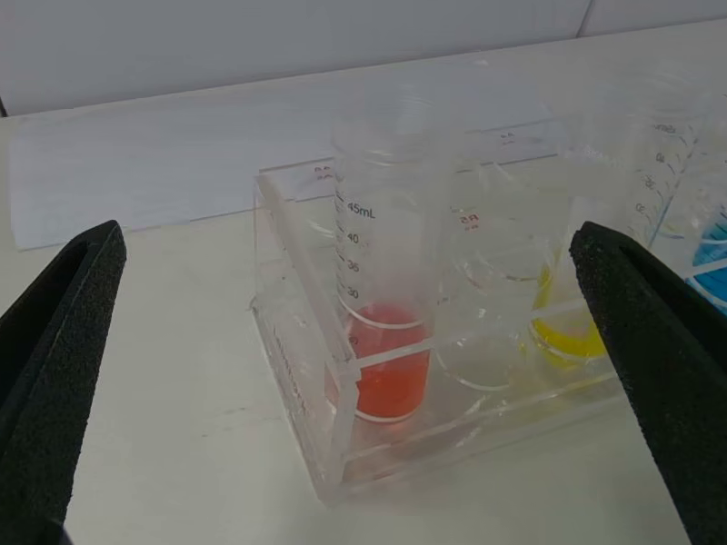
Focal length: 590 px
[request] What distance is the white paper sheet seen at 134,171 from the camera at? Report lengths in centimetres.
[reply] 29.3 cm.
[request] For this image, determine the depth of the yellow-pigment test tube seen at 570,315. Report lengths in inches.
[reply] 8.1 in.
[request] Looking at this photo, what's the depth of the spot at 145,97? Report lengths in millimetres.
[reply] 340 mm.
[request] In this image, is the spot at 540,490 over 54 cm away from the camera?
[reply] Nope.
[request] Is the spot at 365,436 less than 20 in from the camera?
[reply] Yep.
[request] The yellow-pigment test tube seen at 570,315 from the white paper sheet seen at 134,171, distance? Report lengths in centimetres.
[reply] 21.8 cm.
